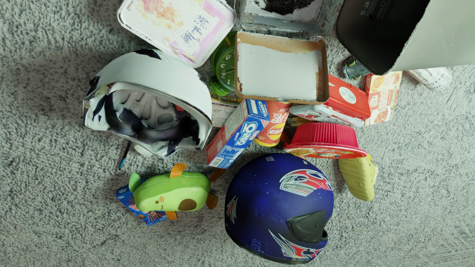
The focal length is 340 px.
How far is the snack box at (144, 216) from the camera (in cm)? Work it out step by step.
Opposite edges: (116, 190), (160, 221)
True size across the line of sight ~ 14.6 cm
Size in pixels = sqrt((160 - 116)**2 + (221 - 190)**2) = 54 px
Distance from the camera = focal length * true size / size in pixels = 340 * 14.6 / 54 = 91.9 cm
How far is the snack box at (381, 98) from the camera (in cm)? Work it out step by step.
Opposite edges: (371, 73), (371, 124)
True size across the line of sight ~ 12.4 cm
Size in pixels = 124 - 73 = 51 px
Distance from the camera = focal length * true size / size in pixels = 340 * 12.4 / 51 = 82.7 cm
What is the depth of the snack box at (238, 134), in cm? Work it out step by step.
Opposite edges: (264, 101), (209, 165)
True size across the line of sight ~ 19.1 cm
Size in pixels = sqrt((264 - 209)**2 + (165 - 101)**2) = 84 px
Distance from the camera = focal length * true size / size in pixels = 340 * 19.1 / 84 = 77.3 cm
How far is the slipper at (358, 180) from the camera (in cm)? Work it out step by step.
Opposite edges: (368, 153), (367, 201)
True size across the line of sight ~ 13.5 cm
Size in pixels = sqrt((368 - 367)**2 + (201 - 153)**2) = 48 px
Distance from the camera = focal length * true size / size in pixels = 340 * 13.5 / 48 = 95.6 cm
